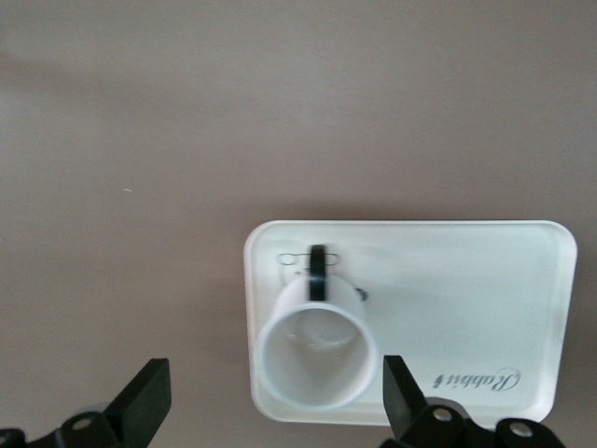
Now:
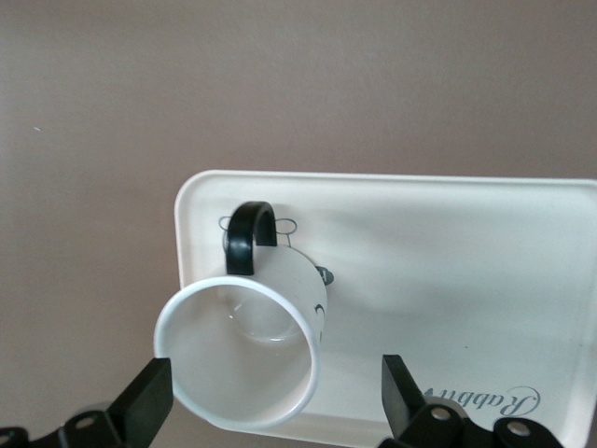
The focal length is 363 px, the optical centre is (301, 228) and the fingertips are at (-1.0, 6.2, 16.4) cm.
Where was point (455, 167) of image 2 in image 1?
[454, 214]
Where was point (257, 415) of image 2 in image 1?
[330, 401]
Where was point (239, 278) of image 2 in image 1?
[321, 303]
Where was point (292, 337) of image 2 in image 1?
[345, 344]
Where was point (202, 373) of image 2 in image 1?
[286, 374]
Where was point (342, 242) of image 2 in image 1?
[374, 269]
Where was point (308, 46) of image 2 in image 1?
[345, 127]
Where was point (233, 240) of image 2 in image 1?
[314, 275]
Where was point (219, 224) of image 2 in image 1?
[278, 260]
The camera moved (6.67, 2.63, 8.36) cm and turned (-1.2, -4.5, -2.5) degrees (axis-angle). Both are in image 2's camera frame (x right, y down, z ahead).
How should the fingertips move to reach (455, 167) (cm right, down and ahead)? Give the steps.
Match in image 1: (454, 214)
Lens distortion: small
Without the rotation = (454, 214) rotated by (1.2, 4.5, 2.5) degrees = (490, 213)
Parallax in y = 213 - 167 = 46 px
Pixels from centre = 213 - 228 = -15 px
Depth = (focal length · move down - pixels from centre · move ahead) / parallax = (363 · 2.63 - (-15) · 8.36) / 46 = (954.69 - (-125.4)) / 46 = 1080.09 / 46 = 23.5 cm
Right of the camera = (x - centre x) · depth / focal length = (455 - 301) · 23.5 / 363 = 10.0 cm
Down from the camera = (y - centre y) · depth / focal length = (167 - 228) · 23.5 / 363 = -3.9 cm
From the fingertips = (right, down, depth) - fingertips = (10.0, -3.9, 23.5) - (-1.0, 6.2, 16.4) = (11.0, -10.1, 7.1) cm
Is that point where the fingertips would close? no
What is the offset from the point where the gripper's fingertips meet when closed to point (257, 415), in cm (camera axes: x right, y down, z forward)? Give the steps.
Match in image 1: (330, 401)
Lens distortion: small
Without the rotation = (330, 401) rotated by (1.2, 4.5, 2.5) degrees = (351, 395)
Parallax in x = 351 - 257 = 94 px
Pixels from centre = 351 - 301 = 50 px
Depth = (focal length · move right - pixels from centre · move ahead) / parallax = (363 · 6.67 - 50 · 8.36) / 94 = (2421.21 - 418) / 94 = 2003.21 / 94 = 21.3 cm
Right of the camera = (x - centre x) · depth / focal length = (257 - 301) · 21.3 / 363 = -2.6 cm
Down from the camera = (y - centre y) · depth / focal length = (415 - 228) · 21.3 / 363 = 11.0 cm
From the fingertips = (right, down, depth) - fingertips = (-2.6, 11.0, 21.3) - (-1.0, 6.2, 16.4) = (-1.6, 4.8, 4.9) cm
Is that point where the fingertips would close? no
